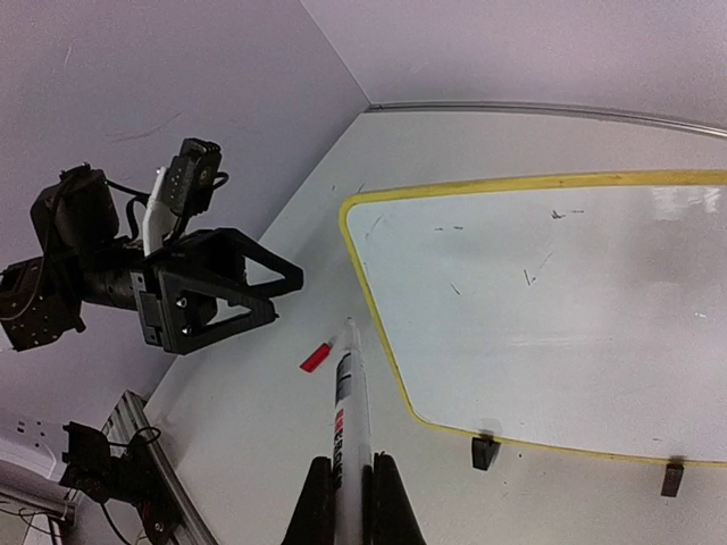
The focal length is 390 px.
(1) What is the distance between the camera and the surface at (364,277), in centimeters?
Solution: 25.7
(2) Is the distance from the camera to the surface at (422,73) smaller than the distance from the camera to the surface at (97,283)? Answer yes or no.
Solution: no
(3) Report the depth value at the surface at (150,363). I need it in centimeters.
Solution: 62.2
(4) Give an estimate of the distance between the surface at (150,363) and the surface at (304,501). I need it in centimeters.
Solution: 66.7
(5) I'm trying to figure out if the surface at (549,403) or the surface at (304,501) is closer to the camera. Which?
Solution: surface at (304,501)
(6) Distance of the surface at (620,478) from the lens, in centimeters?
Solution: 22.6
